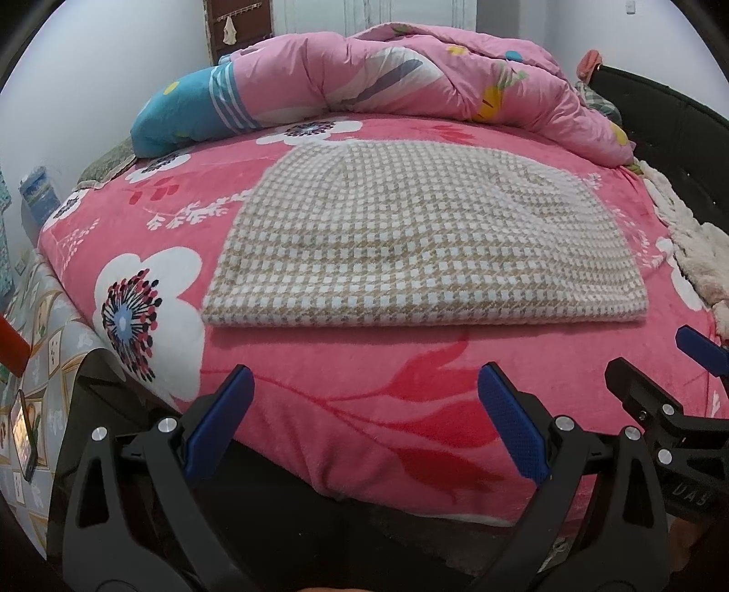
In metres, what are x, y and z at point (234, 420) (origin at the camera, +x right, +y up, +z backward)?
(-0.049, -0.048, -0.088)

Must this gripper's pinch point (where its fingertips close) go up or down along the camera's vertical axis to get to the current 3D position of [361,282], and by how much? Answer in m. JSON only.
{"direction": "up", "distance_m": 0.040}

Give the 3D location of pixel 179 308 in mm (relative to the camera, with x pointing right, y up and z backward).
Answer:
(-182, -19, -228)

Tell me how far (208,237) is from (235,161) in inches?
11.17

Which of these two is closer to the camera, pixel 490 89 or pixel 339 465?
pixel 339 465

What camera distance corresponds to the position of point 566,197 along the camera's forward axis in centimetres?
26.9

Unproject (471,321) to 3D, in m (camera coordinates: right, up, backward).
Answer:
(0.080, -0.024, -0.203)

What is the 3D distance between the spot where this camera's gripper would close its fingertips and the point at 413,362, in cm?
7.5

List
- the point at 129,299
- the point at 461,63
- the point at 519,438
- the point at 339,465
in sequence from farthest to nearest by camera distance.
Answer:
1. the point at 461,63
2. the point at 129,299
3. the point at 339,465
4. the point at 519,438

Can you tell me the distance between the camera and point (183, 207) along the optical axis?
357 mm

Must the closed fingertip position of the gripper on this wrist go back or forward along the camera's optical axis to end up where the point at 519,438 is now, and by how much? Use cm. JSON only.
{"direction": "back", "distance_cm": 5.8}

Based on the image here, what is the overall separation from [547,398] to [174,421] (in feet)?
0.736

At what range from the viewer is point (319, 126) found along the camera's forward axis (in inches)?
24.03

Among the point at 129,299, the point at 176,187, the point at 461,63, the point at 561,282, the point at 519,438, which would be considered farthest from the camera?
the point at 461,63

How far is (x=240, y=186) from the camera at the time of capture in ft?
1.258

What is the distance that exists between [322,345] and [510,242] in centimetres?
17.9

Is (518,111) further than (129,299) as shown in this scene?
Yes

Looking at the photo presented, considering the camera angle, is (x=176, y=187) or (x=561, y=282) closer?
(x=561, y=282)

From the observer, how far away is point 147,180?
478mm

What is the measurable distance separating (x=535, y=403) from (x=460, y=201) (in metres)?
0.210

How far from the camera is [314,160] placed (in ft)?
1.075

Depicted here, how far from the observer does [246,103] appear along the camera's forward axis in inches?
21.57

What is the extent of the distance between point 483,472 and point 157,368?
0.298 m

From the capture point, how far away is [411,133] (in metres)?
0.538

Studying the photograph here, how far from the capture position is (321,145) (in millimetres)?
357

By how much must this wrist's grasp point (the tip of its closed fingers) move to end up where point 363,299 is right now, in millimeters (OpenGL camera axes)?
(-2, 28, -70)

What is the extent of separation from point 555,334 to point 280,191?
11.94 inches
